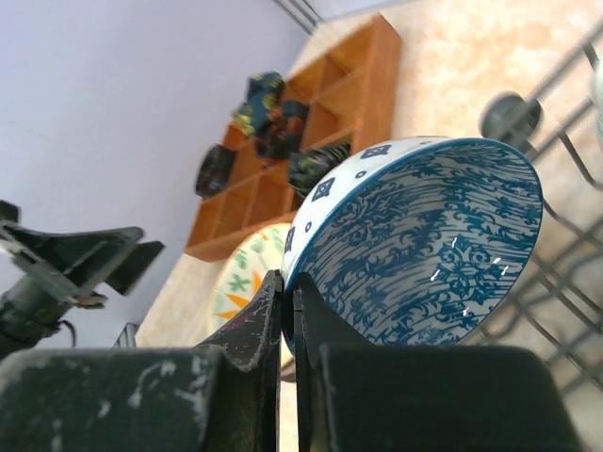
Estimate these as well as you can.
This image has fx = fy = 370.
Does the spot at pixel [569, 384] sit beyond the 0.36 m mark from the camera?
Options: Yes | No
No

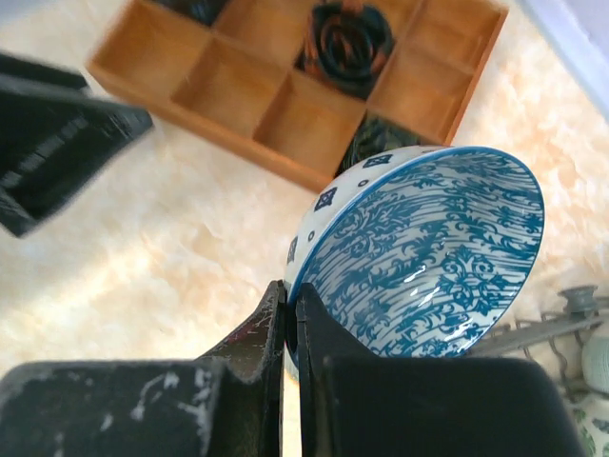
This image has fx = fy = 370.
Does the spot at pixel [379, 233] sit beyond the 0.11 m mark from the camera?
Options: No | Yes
Yes

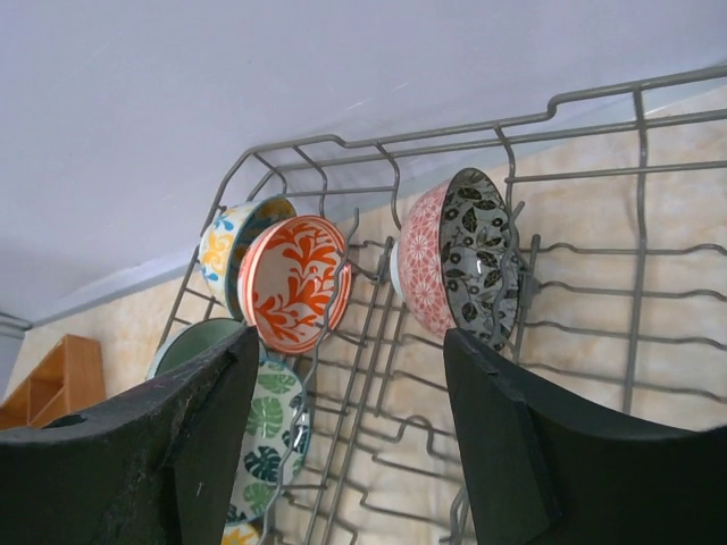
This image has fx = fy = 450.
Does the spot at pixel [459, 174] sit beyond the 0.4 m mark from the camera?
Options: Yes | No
No

